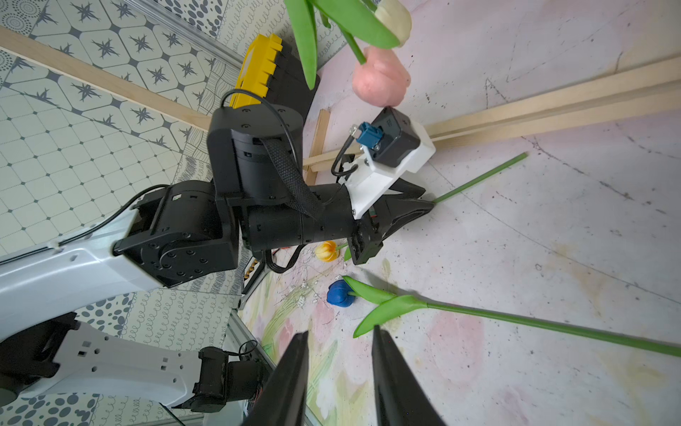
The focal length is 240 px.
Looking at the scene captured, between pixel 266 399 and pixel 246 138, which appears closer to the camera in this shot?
pixel 266 399

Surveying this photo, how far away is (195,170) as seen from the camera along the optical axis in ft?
2.337

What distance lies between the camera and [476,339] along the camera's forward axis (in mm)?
218

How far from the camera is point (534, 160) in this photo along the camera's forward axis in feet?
0.714

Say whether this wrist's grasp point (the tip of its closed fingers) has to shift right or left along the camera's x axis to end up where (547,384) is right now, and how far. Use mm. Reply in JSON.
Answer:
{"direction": "right", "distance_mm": 154}

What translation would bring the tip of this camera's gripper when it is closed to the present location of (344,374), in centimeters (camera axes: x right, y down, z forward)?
(1.0, 16.4, 23.4)

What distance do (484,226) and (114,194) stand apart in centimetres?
80.2

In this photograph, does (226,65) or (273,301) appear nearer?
(273,301)

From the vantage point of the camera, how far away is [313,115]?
647mm

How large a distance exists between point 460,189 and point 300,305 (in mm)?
345

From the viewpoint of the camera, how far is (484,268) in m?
0.227

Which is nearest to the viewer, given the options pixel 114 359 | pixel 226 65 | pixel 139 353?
pixel 114 359

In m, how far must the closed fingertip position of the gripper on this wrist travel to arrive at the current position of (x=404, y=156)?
0.140

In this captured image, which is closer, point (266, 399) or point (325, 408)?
point (266, 399)

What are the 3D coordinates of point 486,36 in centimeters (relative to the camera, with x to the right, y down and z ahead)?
(18.1, -19.4, 28.9)

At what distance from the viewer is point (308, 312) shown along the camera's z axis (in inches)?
17.04

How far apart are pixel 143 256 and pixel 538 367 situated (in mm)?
324

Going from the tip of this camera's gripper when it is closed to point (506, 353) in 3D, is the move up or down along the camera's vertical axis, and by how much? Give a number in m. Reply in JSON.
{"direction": "down", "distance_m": 0.062}

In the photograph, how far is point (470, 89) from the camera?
288 millimetres

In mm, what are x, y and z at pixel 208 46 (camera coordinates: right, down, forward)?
(-395, -460, 728)

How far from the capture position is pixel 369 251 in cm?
24.3

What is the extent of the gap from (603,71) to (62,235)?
93.8cm

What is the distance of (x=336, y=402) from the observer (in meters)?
0.328

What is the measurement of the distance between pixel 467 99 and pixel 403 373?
30.8 cm

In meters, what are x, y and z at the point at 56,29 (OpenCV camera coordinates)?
(-0.654, -0.387, 0.554)

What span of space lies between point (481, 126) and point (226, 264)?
0.266 meters

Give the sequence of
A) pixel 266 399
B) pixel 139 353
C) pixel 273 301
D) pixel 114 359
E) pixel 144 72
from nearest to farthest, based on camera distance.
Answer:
pixel 266 399 < pixel 114 359 < pixel 139 353 < pixel 273 301 < pixel 144 72
